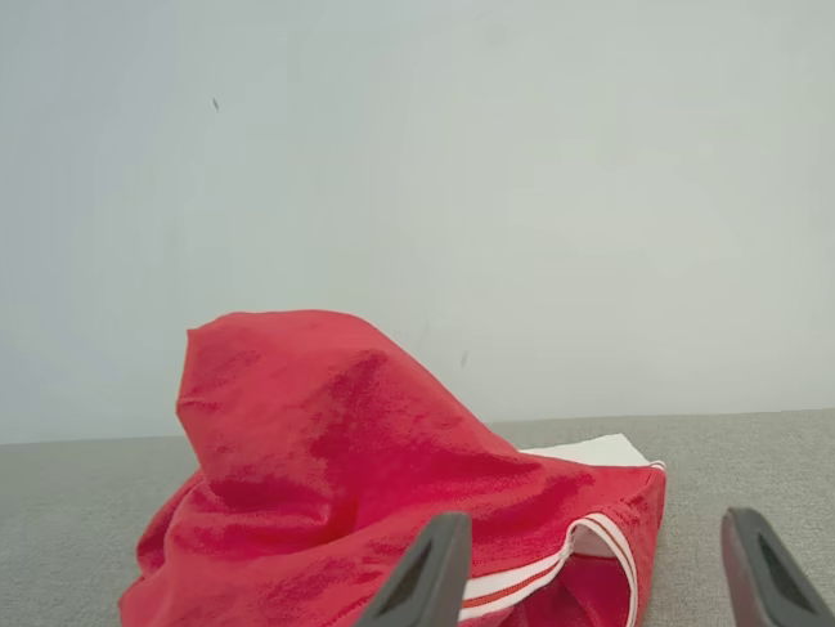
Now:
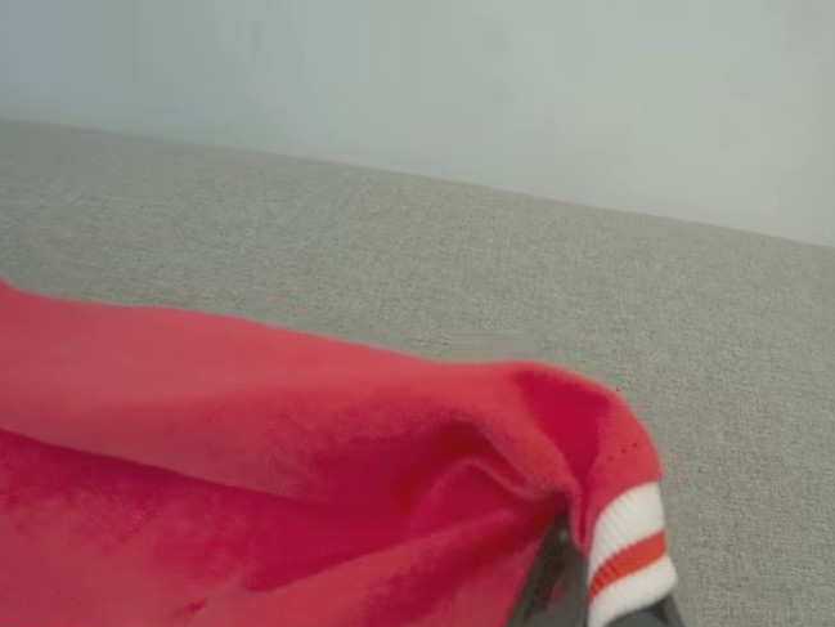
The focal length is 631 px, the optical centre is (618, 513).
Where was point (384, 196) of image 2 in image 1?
[599, 428]
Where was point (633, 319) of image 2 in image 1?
[809, 471]
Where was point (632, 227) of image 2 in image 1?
[779, 417]
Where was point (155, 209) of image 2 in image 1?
hidden
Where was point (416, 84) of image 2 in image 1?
[584, 365]
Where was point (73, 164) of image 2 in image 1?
hidden
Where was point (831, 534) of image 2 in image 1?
out of view
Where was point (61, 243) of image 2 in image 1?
hidden
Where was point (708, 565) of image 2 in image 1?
out of view
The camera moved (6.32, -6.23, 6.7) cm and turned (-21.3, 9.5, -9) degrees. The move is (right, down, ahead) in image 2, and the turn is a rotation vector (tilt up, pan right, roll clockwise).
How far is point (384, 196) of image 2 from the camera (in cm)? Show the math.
In image 1: (599, 428)
Lens distortion: small
Without the rotation = (599, 428) rotated by (21.3, -9.5, 9) degrees = (518, 148)
Parallax in x = 518 - 384 = 134 px
Pixels from centre = 518 - 618 = -100 px
Depth = (focal length · move right - pixels from centre · move ahead) / parallax = (631 · 6.32 - (-100) · 6.7) / 134 = (3987.92 - (-670)) / 134 = 4657.92 / 134 = 34.8 cm
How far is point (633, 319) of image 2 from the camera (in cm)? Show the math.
In image 1: (809, 471)
Lens distortion: small
Without the rotation = (809, 471) rotated by (21.3, -9.5, 9) degrees = (734, 250)
Parallax in x = 734 - 633 = 101 px
Pixels from centre = 734 - 618 = 116 px
Depth = (focal length · move right - pixels from centre · move ahead) / parallax = (631 · 6.32 - 116 · 6.7) / 101 = (3987.92 - 777.2) / 101 = 3210.72 / 101 = 31.8 cm
